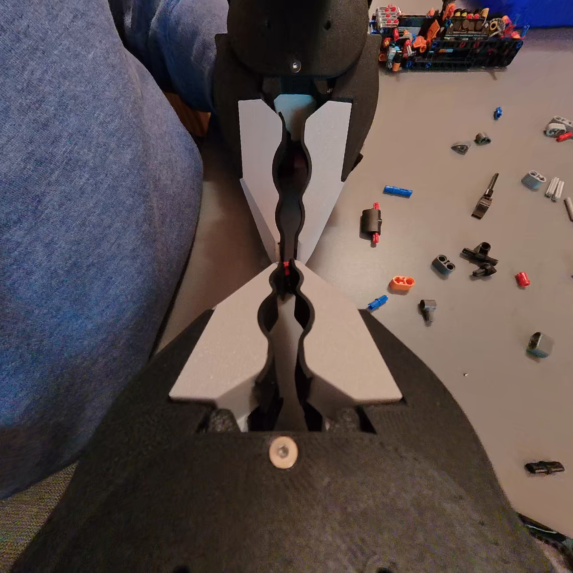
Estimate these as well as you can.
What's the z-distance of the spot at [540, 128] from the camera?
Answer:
25.1 cm
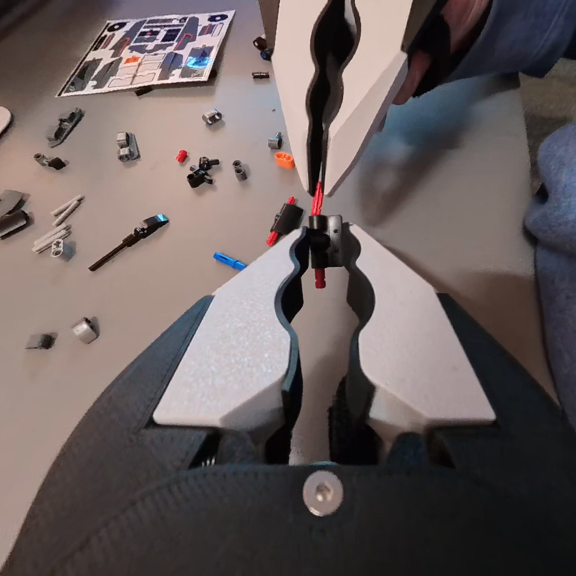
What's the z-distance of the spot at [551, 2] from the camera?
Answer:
17.1 cm
